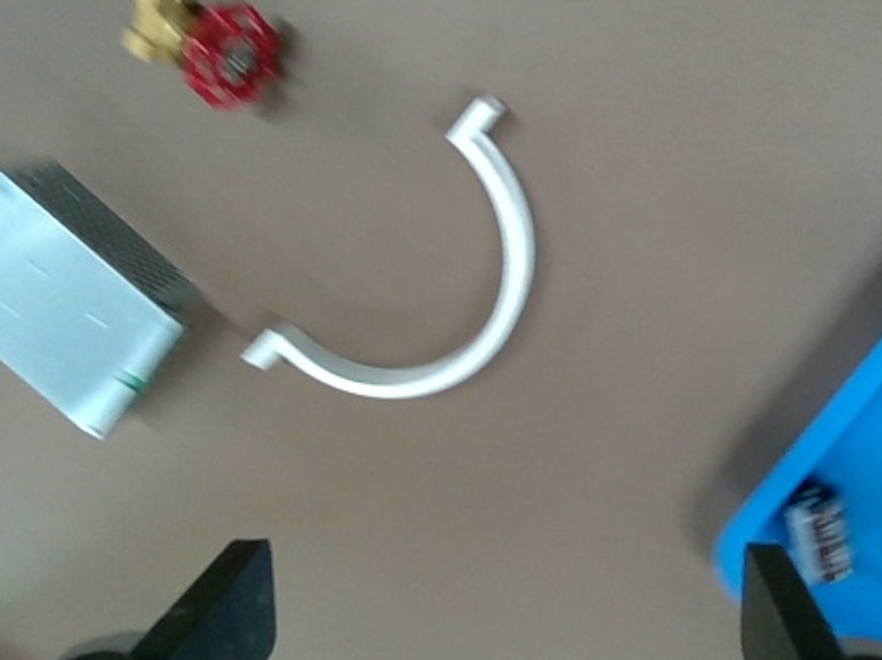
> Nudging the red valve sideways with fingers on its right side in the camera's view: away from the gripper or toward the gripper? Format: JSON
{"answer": "away from the gripper"}
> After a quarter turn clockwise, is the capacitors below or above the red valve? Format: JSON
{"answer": "below"}
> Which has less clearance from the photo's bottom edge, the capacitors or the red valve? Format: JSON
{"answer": "the capacitors"}
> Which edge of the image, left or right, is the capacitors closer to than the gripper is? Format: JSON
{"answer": "right"}
